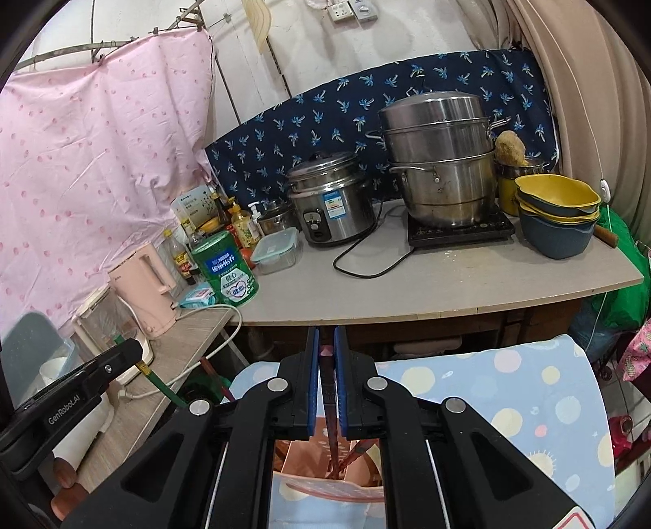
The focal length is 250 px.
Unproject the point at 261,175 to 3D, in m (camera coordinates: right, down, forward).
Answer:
(-0.293, -0.437, 1.046)

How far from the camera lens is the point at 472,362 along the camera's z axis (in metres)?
0.341

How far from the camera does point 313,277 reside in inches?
26.68

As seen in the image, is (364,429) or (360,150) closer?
(364,429)

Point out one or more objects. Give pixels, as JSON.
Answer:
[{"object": "dark red chopstick", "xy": [330, 411]}]

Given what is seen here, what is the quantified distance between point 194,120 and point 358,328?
1.106m

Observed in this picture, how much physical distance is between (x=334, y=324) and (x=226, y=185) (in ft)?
3.114

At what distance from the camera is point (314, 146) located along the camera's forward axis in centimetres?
89.2

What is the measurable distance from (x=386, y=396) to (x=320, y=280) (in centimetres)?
58.4

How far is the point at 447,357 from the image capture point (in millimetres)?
372

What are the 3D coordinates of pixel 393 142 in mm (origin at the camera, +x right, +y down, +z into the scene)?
(159, -314, 530)

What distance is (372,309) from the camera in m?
0.496

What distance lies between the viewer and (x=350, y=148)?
2.829ft

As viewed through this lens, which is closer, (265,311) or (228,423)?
(228,423)

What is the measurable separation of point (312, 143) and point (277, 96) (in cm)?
31.5

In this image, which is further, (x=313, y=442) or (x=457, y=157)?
(x=457, y=157)

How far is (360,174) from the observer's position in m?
0.720

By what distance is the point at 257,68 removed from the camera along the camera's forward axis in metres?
0.823
